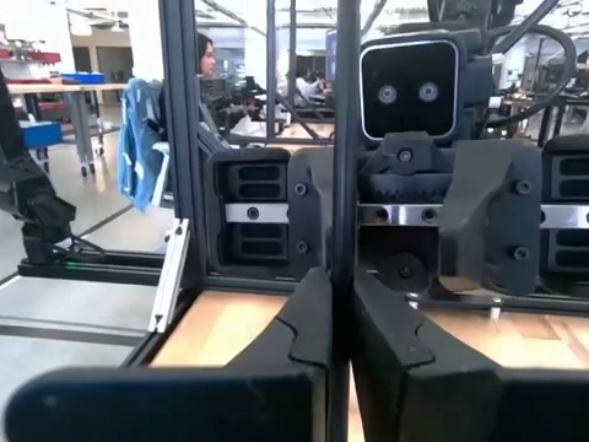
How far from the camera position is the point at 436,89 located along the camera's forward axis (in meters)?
0.180

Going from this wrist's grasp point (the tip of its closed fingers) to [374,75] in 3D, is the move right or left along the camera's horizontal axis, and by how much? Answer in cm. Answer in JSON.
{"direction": "right", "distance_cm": 2.4}

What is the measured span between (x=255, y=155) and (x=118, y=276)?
48.4cm

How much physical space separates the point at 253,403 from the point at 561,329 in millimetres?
576

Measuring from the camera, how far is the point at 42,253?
60.3 centimetres

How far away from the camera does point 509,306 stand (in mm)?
529

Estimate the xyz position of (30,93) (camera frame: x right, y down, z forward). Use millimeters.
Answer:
(-2734, -1314, 4156)

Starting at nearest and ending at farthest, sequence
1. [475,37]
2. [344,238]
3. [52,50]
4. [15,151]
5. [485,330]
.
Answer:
[344,238] < [475,37] < [485,330] < [15,151] < [52,50]

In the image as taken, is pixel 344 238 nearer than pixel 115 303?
Yes

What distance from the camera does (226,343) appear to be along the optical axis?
0.466 m

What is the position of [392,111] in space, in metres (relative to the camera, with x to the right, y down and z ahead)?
(0.046, -0.052, 0.186)

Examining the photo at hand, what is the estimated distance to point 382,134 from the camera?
0.190m

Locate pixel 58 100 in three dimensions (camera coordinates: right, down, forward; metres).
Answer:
(-2.737, -1.403, 4.656)

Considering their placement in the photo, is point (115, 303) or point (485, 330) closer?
point (485, 330)

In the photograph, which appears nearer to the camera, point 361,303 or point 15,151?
point 361,303

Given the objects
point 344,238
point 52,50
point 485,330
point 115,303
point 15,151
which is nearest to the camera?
point 344,238

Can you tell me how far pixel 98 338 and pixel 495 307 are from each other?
5.745 feet

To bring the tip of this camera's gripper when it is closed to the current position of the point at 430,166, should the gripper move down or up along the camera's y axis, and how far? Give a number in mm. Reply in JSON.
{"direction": "up", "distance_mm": 41}

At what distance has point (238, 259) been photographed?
196 millimetres

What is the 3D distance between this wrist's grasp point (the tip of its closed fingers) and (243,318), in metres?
0.427

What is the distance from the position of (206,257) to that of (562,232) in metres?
0.475

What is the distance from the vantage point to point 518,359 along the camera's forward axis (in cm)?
43.5

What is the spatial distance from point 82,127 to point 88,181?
0.785 metres

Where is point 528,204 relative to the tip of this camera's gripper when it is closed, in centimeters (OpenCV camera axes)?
(7.2, -2.4, 3.4)

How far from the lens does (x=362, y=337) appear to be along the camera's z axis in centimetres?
8.4

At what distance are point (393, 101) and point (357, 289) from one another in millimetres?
122

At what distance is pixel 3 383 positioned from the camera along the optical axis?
152.9cm
